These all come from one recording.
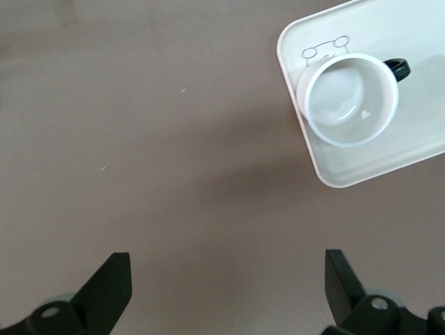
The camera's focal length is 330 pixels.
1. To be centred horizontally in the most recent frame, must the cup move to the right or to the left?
Left.
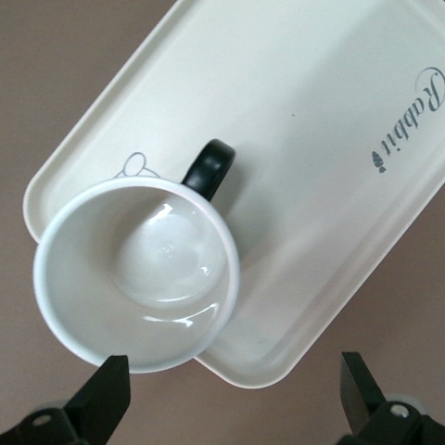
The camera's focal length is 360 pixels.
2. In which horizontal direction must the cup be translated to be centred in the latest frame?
Right.
